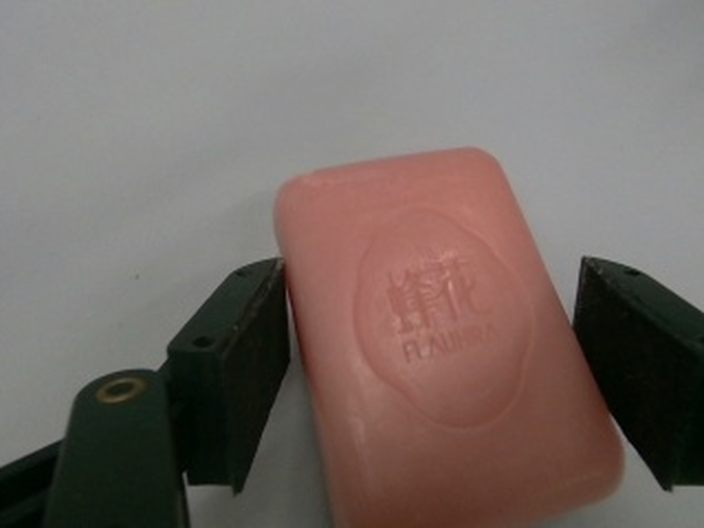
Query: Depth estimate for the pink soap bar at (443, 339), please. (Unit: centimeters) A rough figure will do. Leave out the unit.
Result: 9
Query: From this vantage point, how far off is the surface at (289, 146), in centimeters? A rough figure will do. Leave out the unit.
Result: 14
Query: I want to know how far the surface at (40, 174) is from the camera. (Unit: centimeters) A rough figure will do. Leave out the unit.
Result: 13
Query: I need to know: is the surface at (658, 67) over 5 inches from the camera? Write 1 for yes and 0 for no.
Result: 1
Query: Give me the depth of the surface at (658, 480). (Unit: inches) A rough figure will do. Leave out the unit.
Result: 3
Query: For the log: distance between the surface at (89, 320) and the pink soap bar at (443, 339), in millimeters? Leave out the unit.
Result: 84
